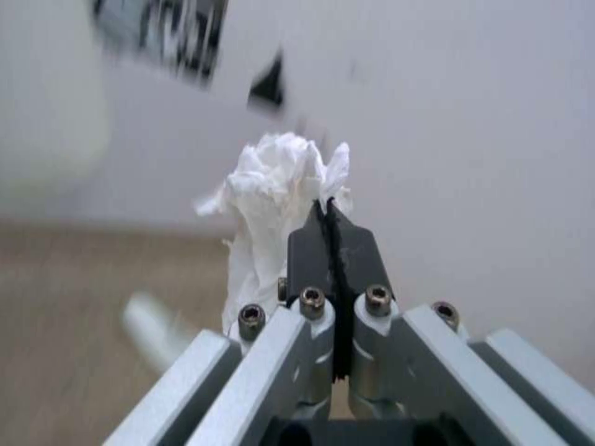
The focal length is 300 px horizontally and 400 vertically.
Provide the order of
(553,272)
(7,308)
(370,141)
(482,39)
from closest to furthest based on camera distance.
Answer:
(7,308), (553,272), (482,39), (370,141)

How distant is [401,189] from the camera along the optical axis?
111.9 centimetres

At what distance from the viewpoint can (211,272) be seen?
1.110 meters

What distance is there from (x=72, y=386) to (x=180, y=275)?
454 millimetres

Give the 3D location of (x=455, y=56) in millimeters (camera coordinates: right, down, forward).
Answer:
(527, -415, 1006)

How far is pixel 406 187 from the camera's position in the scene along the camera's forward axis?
1108mm

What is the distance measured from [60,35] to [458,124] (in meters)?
1.141

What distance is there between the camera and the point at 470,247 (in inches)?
37.42

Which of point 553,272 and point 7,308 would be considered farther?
point 553,272

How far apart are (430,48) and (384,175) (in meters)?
0.369

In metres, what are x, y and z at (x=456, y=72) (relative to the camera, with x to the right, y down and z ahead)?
(0.528, -0.374, 1.005)

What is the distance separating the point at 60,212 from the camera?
33.28 inches

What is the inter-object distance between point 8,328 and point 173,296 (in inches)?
14.98

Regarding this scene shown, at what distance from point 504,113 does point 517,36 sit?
0.545 ft

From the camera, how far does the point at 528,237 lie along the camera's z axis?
84.5 cm

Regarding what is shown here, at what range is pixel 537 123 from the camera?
2.765 ft

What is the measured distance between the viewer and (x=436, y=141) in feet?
3.418

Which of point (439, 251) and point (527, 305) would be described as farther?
point (439, 251)

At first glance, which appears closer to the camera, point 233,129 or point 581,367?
point 581,367

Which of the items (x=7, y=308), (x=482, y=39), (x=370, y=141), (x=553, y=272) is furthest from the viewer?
(x=370, y=141)

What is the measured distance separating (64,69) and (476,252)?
1209mm

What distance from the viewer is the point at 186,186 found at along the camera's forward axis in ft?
3.404

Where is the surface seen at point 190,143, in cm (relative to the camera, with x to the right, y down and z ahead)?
(-35.6, -19.5, 99.7)
